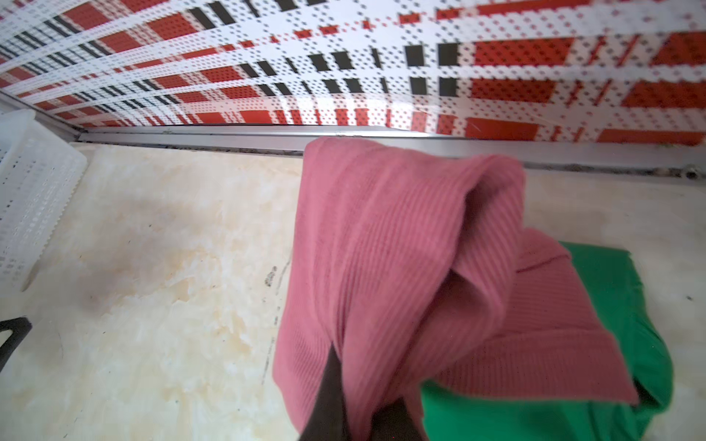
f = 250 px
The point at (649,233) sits 18.5 cm from the camera.
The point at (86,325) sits 37.6 cm from the camera.
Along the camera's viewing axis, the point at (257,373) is 25.7 cm out.
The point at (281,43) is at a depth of 26.8 cm.
